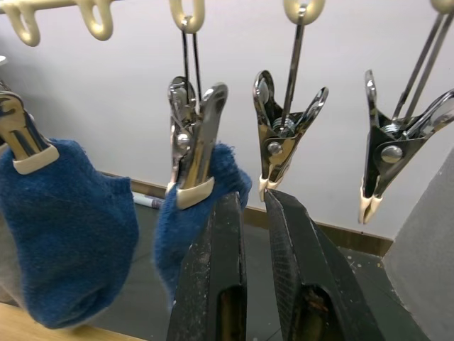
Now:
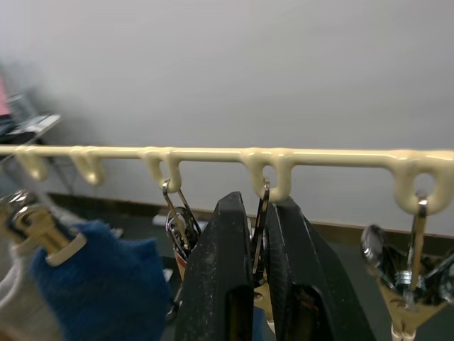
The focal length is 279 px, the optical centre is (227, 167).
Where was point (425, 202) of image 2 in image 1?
moved
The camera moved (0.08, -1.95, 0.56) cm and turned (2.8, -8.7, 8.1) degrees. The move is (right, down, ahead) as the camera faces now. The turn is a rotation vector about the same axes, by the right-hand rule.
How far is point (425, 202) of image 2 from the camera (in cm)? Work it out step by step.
Match in image 1: it moved, so can't triangulate
Depth ≈ 8.6 cm
